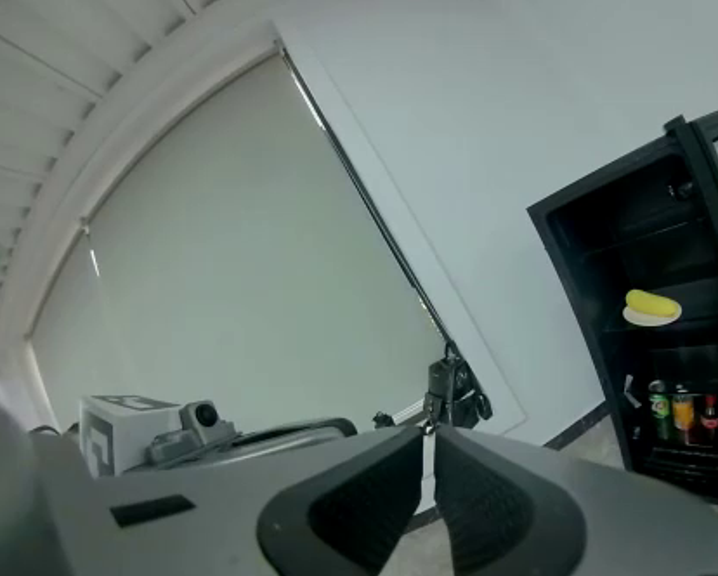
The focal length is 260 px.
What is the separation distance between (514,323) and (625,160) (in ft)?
2.437

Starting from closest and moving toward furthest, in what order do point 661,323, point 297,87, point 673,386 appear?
1. point 661,323
2. point 673,386
3. point 297,87

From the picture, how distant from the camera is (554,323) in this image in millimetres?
855

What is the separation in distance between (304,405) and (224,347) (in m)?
0.472

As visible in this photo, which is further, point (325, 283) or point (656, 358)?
point (325, 283)

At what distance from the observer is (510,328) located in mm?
908

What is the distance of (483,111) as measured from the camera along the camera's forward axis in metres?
0.853

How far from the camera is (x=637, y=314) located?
0.407 meters

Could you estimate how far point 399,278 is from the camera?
3.542ft

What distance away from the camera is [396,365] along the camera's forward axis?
111.8 centimetres

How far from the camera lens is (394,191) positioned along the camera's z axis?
98.8cm

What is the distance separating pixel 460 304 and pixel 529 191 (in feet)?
1.732

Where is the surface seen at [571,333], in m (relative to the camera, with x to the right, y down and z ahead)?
(0.864, 0.188, 0.837)

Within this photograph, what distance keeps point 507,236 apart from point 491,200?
15.4 centimetres

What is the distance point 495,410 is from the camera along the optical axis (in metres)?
0.943

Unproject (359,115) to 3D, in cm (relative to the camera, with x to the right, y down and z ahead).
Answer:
(-2.8, -70.8, 100.2)

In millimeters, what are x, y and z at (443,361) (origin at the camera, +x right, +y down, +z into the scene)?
(345, 314, 1036)

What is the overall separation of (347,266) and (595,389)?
126.3 cm

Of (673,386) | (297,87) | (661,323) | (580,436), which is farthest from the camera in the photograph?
(297,87)

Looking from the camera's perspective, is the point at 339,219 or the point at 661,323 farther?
the point at 339,219

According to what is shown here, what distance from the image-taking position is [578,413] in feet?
2.766

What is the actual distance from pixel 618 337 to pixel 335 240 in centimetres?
107.4

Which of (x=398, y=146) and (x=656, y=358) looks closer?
(x=656, y=358)
